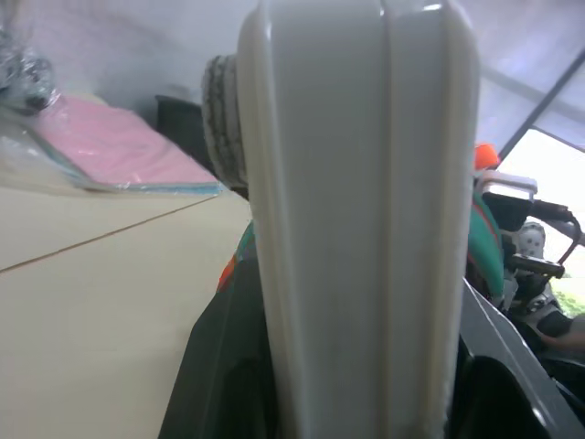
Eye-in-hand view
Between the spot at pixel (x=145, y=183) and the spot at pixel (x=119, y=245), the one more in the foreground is the spot at pixel (x=119, y=245).
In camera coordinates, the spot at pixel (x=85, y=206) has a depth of 38.3 cm.
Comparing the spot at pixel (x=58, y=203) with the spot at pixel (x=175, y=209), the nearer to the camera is the spot at pixel (x=58, y=203).
